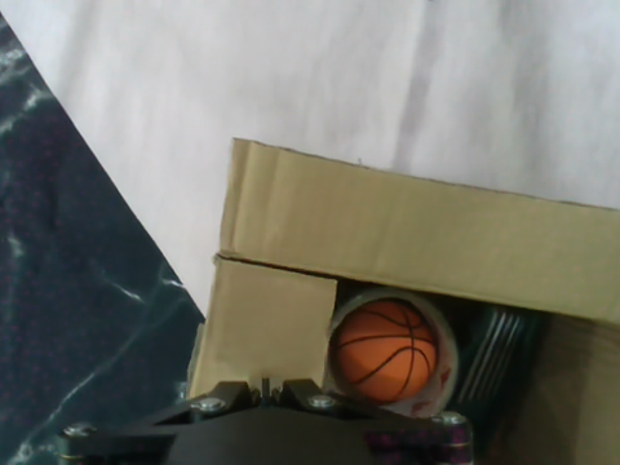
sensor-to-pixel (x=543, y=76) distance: 41.5 cm.
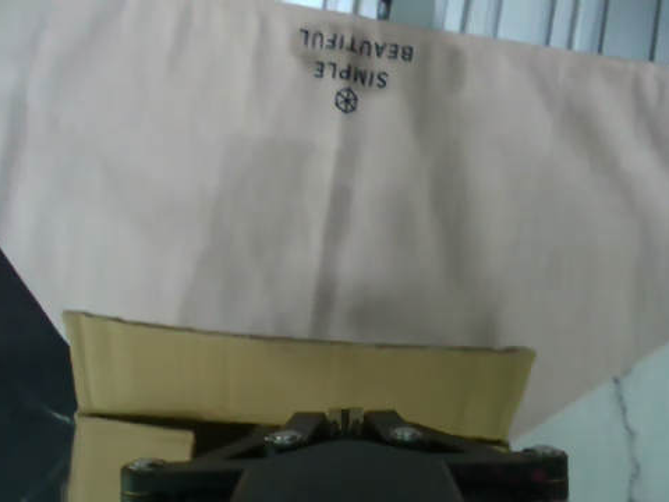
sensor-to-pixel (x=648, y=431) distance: 43.7 cm.
